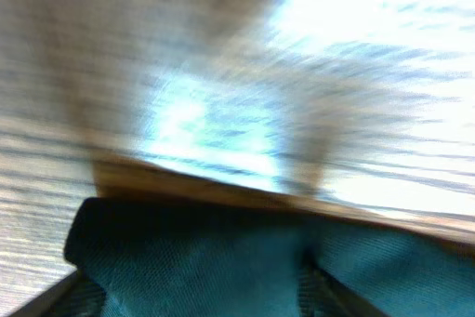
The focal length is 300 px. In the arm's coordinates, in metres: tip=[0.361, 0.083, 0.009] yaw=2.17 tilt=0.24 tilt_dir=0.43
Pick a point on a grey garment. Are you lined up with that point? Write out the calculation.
Grey garment: pixel (192, 265)
Spot straight below the gripper: (202, 274)
Gap right in the picture: about -0.004 m
Gap up in the picture: about 0.005 m
Picture right, in the arm's axes = (cos(yaw), sin(yaw)) = (cos(2.17), sin(2.17)) = (-0.564, 0.826)
Picture up, in the arm's axes = (-sin(yaw), cos(yaw)) = (-0.826, -0.564)
Move = gap right * picture right + gap up * picture up = -0.004 * (-0.564, 0.826) + 0.005 * (-0.826, -0.564) = (-0.002, -0.006) m
Goal = tip + move = (0.361, 0.083) + (-0.002, -0.006) = (0.359, 0.077) m
Distance to move = sqrt((-0.002)^2 + (-0.006)^2) = 0.006 m
Lined up (within 0.02 m)? 0.006 < 0.02, so yes
